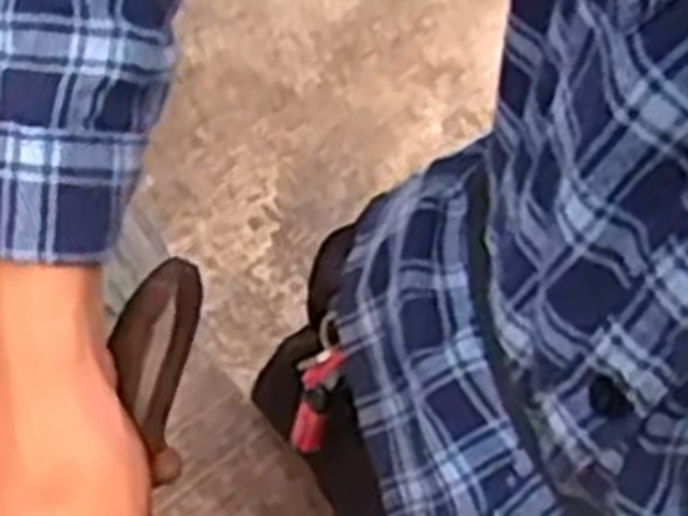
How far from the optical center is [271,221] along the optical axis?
1.57 m

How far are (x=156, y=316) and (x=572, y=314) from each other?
141 mm

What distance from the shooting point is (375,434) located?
55.0 cm

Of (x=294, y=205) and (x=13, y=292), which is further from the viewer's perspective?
(x=294, y=205)

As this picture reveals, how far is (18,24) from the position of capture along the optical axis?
39.1 centimetres

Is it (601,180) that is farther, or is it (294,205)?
(294,205)

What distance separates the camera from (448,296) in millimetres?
493

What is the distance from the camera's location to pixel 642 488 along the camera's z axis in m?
0.38

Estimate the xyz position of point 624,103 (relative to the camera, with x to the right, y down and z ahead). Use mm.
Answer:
(66, -36, 315)

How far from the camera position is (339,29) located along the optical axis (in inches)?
69.18

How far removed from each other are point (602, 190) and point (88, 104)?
0.15 meters

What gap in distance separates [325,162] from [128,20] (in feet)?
4.04

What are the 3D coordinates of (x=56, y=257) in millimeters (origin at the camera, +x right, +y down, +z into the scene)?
(-87, 0, 386)

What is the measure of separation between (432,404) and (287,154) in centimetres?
118.7

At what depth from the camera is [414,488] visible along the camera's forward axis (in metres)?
0.52

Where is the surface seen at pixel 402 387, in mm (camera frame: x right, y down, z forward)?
(23, 53, 524)

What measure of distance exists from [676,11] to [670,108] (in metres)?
0.03

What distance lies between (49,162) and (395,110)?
4.325ft

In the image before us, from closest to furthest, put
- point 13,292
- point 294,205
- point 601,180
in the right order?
point 601,180 < point 13,292 < point 294,205

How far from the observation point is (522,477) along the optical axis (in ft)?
1.52

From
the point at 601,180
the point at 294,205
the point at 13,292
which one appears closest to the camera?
the point at 601,180

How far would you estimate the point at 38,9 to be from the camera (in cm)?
39.0
